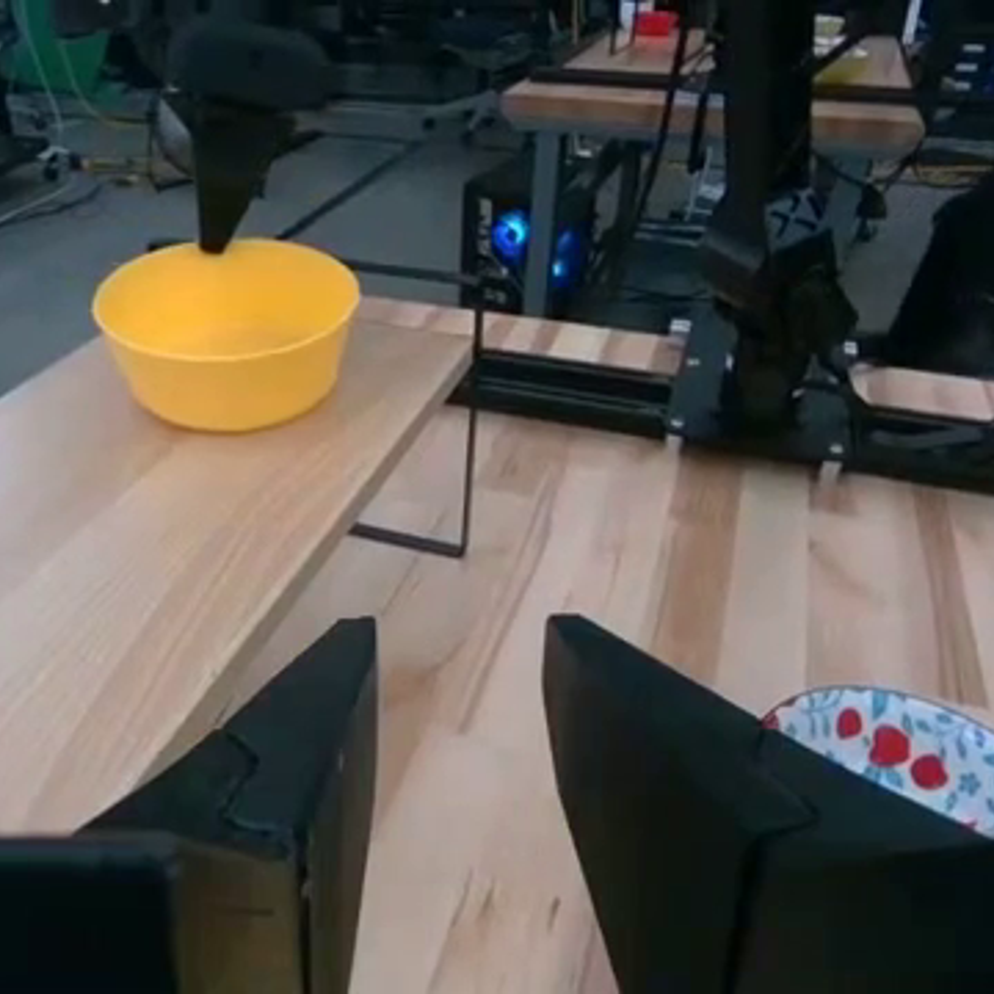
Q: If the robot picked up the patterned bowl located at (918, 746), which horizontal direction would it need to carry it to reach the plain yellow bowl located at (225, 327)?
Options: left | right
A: left
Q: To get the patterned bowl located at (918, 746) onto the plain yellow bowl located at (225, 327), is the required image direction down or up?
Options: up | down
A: up
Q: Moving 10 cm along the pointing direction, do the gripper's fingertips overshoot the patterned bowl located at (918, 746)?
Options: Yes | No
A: No
